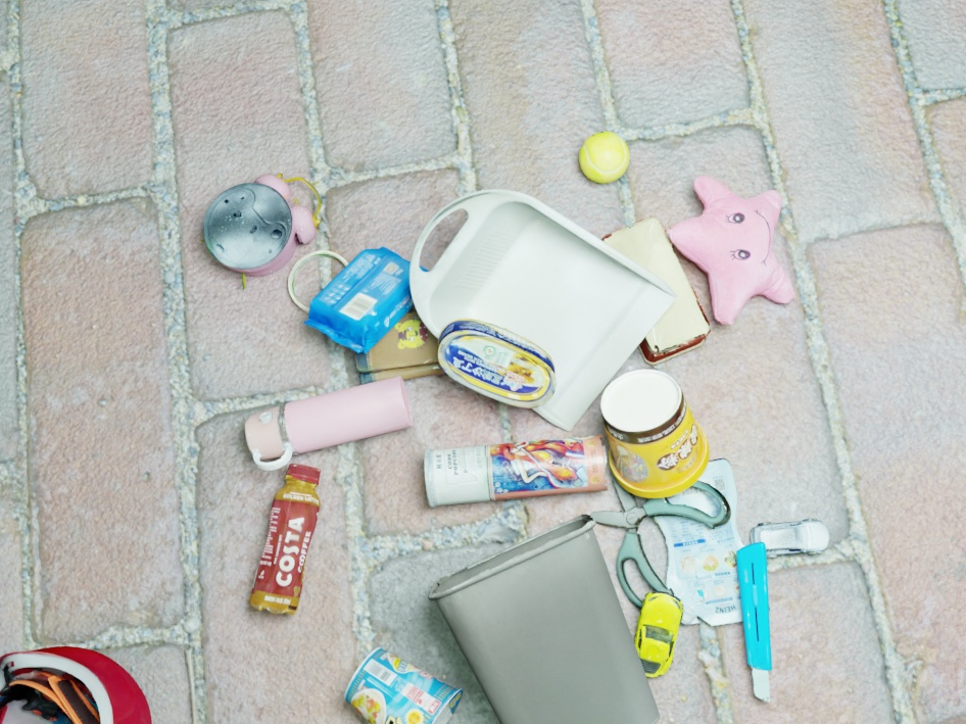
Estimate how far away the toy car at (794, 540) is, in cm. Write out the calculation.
Opposite edges: (749, 540), (829, 535)
Physical size ~ 9.4 cm
Size in pixels = sqrt((829 - 749)**2 + (540 - 535)**2) = 80 px
Focal length ~ 940 px
Depth = focal length * physical size / size in pixels = 940 * 9.4 / 80 = 110.5 cm
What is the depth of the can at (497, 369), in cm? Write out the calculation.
Opposite edges: (439, 336), (554, 391)
Physical size ~ 15.0 cm
Size in pixels = sqrt((554 - 439)**2 + (391 - 336)**2) = 127 px
Depth = focal length * physical size / size in pixels = 940 * 15.0 / 127 = 111.0 cm
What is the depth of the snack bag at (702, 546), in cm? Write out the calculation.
Opposite edges: (708, 461), (728, 624)
Physical size ~ 19.5 cm
Size in pixels = sqrt((728 - 708)**2 + (624 - 461)**2) = 164 px
Depth = focal length * physical size / size in pixels = 940 * 19.5 / 164 = 111.8 cm
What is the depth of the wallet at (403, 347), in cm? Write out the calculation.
Opposite edges: (354, 358), (437, 344)
Physical size ~ 10.7 cm
Size in pixels = sqrt((437 - 354)**2 + (358 - 344)**2) = 84 px
Depth = focal length * physical size / size in pixels = 940 * 10.7 / 84 = 119.7 cm
